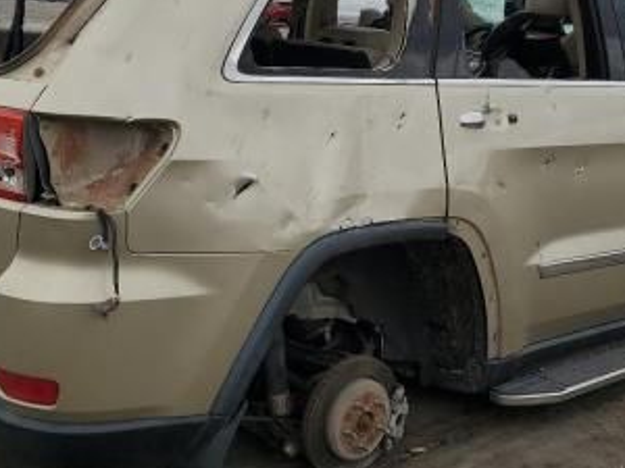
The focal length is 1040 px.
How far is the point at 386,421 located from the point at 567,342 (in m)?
0.79

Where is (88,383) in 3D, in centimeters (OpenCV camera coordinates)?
(-54, 36, 259)

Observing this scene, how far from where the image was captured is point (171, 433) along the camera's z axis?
108 inches

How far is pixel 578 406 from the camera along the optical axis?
4043 millimetres

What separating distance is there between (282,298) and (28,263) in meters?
0.65

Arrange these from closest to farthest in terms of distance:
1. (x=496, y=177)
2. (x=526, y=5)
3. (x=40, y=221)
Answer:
(x=40, y=221)
(x=496, y=177)
(x=526, y=5)

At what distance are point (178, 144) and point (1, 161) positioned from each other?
0.43 m

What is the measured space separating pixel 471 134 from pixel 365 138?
42 cm

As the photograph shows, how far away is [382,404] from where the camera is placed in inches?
132

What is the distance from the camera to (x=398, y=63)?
3.11m

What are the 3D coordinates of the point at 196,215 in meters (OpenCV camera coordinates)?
(-0.28, -0.05, 2.59)

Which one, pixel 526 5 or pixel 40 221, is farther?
pixel 526 5

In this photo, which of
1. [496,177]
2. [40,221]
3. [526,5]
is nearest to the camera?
[40,221]

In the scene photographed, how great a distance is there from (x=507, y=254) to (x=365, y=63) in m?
0.77

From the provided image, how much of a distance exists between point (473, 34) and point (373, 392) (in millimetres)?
1365

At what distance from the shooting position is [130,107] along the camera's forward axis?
2.52 m

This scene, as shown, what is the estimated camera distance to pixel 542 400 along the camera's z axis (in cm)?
350

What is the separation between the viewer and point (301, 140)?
278 cm

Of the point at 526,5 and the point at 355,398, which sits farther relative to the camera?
the point at 526,5

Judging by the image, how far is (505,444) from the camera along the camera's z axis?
3691 millimetres

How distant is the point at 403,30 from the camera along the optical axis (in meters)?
3.18

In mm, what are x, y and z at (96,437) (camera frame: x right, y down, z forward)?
(-538, 510, 2670)
